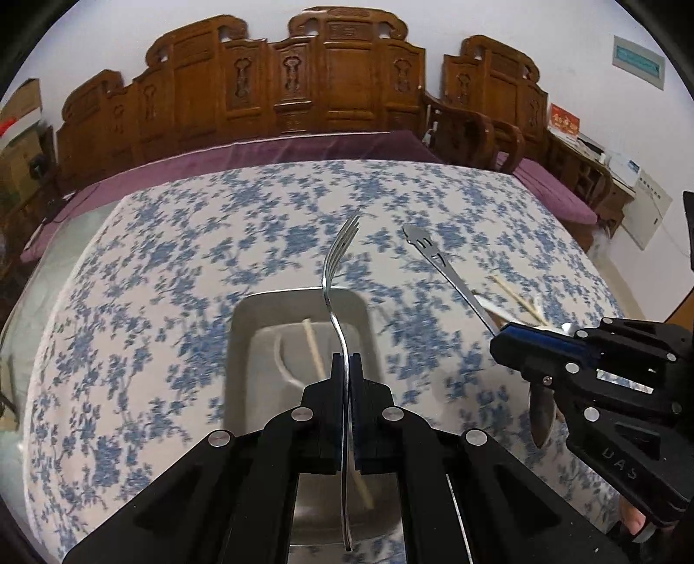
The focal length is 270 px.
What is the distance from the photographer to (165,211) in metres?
0.417

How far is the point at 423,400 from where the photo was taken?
231 mm

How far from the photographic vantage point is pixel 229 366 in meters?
0.196

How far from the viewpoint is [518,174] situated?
2.719 ft

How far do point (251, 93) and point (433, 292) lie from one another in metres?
1.140

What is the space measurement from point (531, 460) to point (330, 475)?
201mm

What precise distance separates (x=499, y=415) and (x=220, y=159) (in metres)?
1.068

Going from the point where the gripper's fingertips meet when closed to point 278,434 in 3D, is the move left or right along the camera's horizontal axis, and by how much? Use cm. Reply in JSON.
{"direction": "left", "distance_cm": 2.0}

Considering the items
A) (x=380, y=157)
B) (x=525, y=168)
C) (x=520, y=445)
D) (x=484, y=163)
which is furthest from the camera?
(x=525, y=168)

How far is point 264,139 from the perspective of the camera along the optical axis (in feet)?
3.070

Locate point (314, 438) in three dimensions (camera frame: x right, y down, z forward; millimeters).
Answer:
(-10, 44, 73)

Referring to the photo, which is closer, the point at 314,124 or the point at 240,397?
the point at 240,397

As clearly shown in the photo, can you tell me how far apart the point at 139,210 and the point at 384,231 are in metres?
0.512

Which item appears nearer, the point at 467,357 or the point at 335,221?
the point at 467,357

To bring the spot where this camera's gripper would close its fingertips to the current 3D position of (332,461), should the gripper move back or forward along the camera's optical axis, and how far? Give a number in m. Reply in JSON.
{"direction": "back", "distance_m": 0.064}

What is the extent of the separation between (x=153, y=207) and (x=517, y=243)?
2.345 ft

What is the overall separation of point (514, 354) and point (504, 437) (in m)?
0.157

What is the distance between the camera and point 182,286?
0.999 feet

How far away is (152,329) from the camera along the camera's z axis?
0.261 meters

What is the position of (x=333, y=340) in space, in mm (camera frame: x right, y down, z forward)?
(-13, 45, 265)

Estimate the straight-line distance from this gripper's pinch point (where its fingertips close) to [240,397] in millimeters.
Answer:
132

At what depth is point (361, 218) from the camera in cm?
40.3

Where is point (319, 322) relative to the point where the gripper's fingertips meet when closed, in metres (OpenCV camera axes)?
(-0.028, -0.007, 0.145)

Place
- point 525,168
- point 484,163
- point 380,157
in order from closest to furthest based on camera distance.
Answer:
1. point 484,163
2. point 380,157
3. point 525,168

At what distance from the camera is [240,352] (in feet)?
0.755

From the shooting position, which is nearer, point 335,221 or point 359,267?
point 359,267

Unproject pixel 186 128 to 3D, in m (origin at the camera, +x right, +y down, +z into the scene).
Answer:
(-0.728, -0.758, 0.877)
